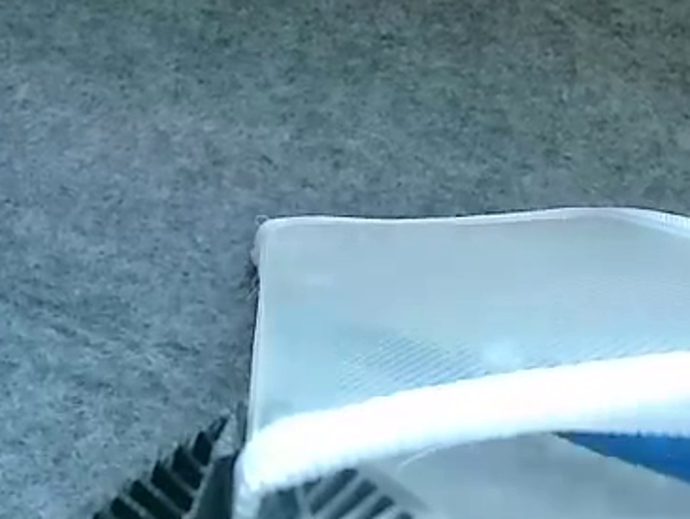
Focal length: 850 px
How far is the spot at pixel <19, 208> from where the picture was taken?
The spot at pixel <19, 208> sits 297 mm from the camera.
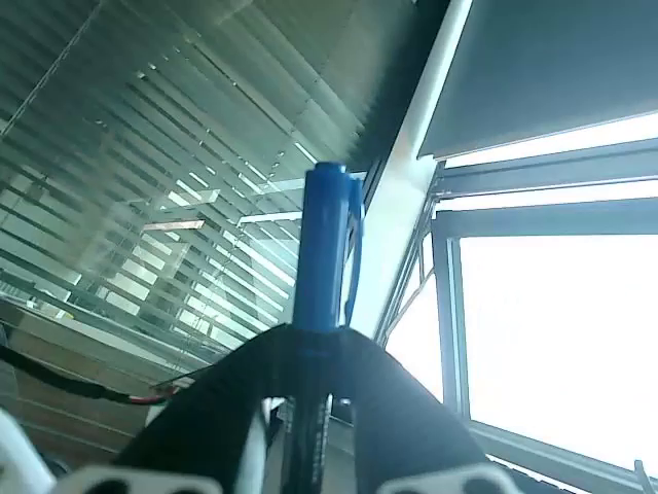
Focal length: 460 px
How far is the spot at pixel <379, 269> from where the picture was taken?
The spot at pixel <379, 269> sits 821 mm from the camera.
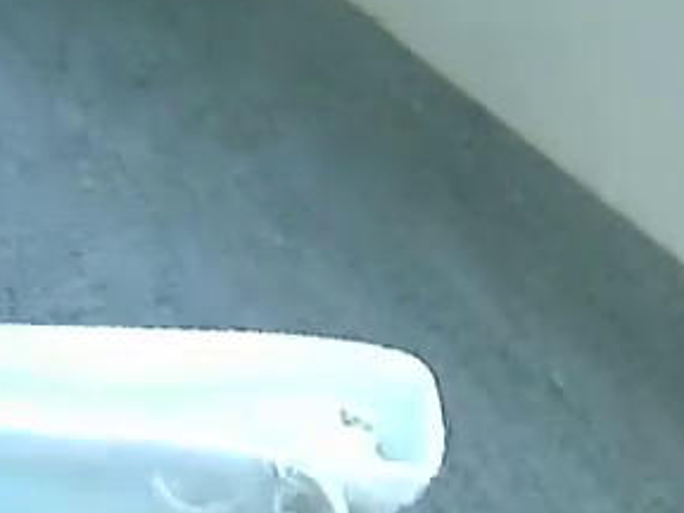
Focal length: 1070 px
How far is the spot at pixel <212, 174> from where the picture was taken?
The spot at pixel <212, 174> sits 517 mm from the camera.
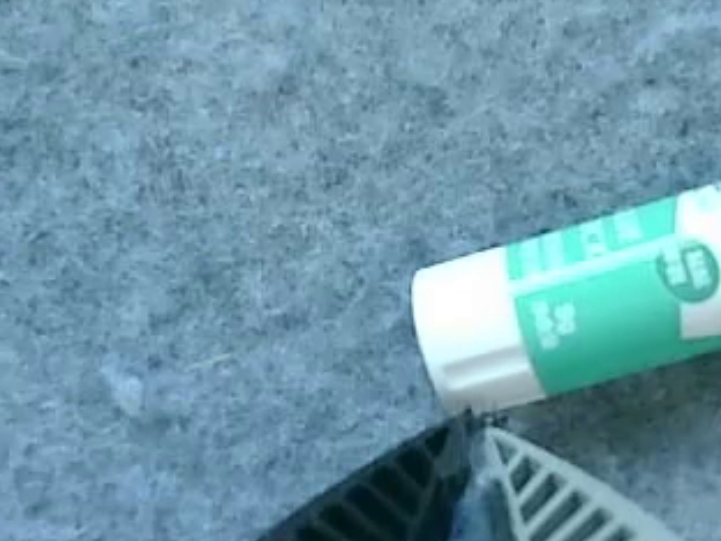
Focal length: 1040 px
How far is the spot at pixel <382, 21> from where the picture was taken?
The spot at pixel <382, 21> sits 170 mm from the camera.
